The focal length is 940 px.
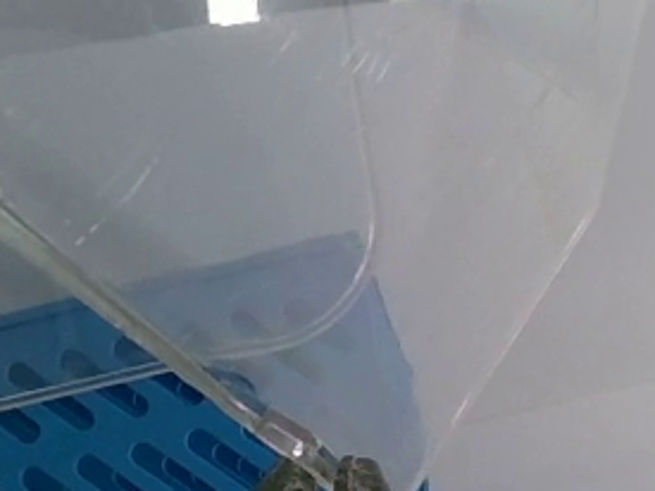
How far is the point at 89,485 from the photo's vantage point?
44.6 cm

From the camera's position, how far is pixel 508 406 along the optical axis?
2.915ft

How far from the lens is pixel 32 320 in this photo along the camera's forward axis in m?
0.48

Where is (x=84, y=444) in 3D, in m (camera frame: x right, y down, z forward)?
(-0.119, 0.098, 0.454)

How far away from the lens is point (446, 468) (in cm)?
88.4

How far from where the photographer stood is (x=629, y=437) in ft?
2.82

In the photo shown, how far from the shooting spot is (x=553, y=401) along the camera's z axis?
2.935 feet

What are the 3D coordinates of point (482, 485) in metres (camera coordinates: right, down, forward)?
(0.148, 0.228, 0.867)

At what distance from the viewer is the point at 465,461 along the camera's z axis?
885mm

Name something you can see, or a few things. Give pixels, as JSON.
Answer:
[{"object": "clear lid", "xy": [213, 98]}]

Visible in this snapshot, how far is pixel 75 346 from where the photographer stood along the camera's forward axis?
18.47 inches
